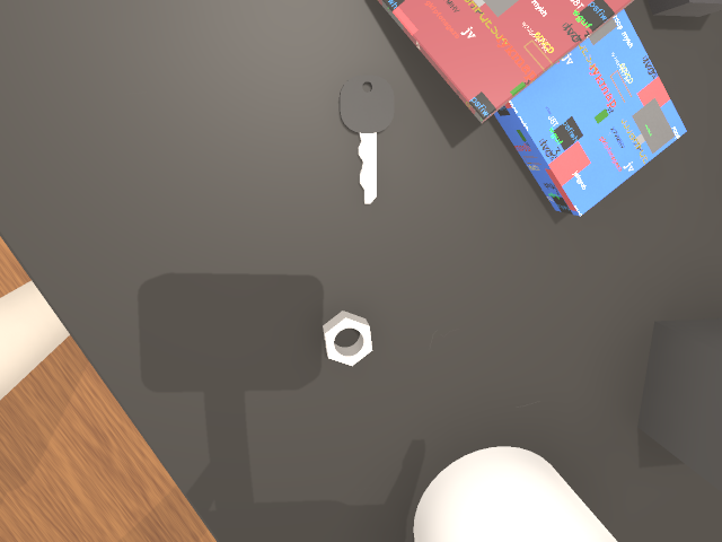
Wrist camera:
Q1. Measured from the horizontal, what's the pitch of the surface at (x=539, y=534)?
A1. Roughly 90°

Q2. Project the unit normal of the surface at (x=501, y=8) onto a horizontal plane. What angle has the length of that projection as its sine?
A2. Roughly 21°

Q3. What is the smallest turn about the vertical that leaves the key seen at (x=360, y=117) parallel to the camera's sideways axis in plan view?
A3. Roughly 89°

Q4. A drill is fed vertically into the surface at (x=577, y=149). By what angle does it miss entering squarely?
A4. Roughly 0°

